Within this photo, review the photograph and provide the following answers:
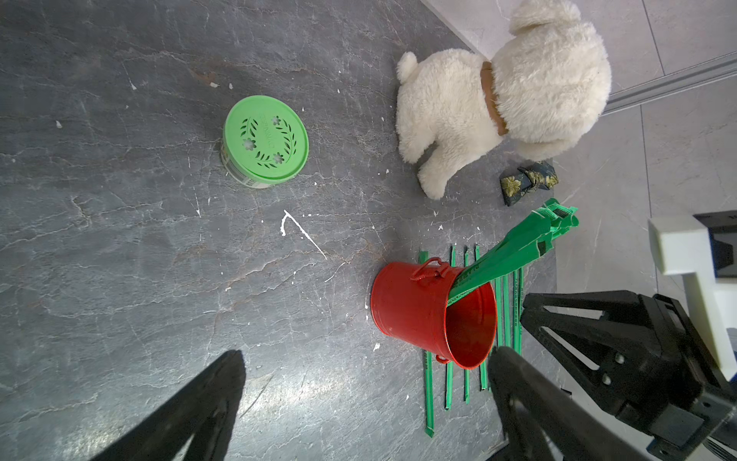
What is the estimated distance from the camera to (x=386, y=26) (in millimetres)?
374

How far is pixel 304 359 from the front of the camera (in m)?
0.269

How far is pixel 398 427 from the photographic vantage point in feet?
1.104

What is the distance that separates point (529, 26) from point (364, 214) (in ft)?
0.845

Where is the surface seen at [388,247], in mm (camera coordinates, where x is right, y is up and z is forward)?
(28, -34, 348)

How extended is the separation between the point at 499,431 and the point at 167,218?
0.607m

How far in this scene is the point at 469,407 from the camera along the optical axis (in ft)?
1.401

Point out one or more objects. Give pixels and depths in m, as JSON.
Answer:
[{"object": "green-lidded jar", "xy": [265, 142], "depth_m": 0.211}, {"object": "white plush dog", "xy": [438, 111], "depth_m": 0.320}]

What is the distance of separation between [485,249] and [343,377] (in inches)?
13.46

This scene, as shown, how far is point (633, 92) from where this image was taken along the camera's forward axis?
0.652 m

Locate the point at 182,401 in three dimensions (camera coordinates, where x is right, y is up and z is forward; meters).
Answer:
(-0.049, -0.045, 0.068)

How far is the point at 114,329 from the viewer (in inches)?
7.40

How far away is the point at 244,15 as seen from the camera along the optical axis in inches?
10.10

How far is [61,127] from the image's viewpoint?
0.179m

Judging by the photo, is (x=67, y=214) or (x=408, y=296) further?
(x=408, y=296)

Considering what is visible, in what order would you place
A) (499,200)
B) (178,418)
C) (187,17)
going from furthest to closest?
1. (499,200)
2. (187,17)
3. (178,418)

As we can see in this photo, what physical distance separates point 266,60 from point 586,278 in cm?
89.1

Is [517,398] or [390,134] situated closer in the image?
[517,398]
